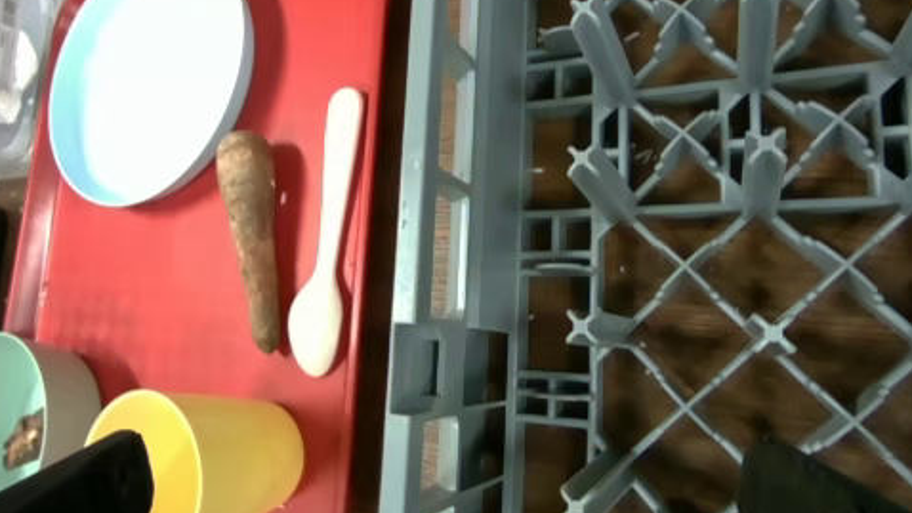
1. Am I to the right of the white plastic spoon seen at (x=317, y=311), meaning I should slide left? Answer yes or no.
yes
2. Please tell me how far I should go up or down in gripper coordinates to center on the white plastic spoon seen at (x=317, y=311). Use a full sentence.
The up/down offset of the white plastic spoon seen at (x=317, y=311) from the tool axis, in gripper coordinates, is 10.2 cm down.
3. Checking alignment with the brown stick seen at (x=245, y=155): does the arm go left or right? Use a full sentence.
With respect to the fingers, the brown stick seen at (x=245, y=155) is located on the left.
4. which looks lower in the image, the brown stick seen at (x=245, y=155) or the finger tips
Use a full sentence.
In the image, the finger tips appear lower than the brown stick seen at (x=245, y=155).
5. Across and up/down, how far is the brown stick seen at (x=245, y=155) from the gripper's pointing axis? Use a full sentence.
The alignment correction needed for the brown stick seen at (x=245, y=155) in the gripper frame is 11.2 cm left and 3.0 cm down.
